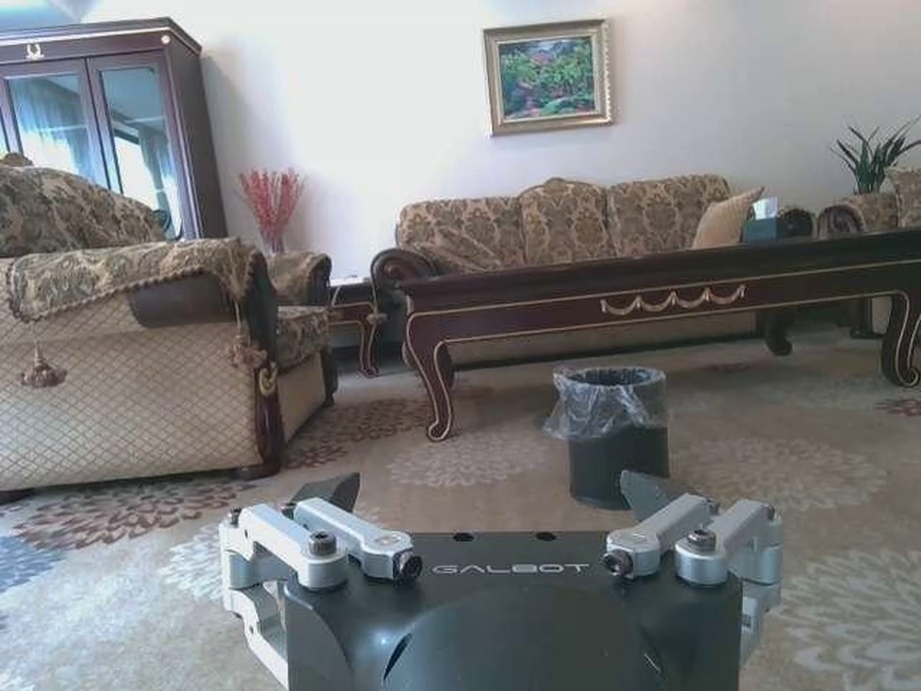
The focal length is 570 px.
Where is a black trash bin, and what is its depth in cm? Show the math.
Pixel: (609, 413)
Endpoints: (560, 438), (667, 438)
Span in the image = 667 − 560 = 107 px
Physical span ≈ 21.9 cm
Depth = focal length × physical span / span in the image = 570 × 21.9 / 107 = 116.7 cm
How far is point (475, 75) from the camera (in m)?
3.60
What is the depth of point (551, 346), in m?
2.83
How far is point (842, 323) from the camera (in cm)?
312.0
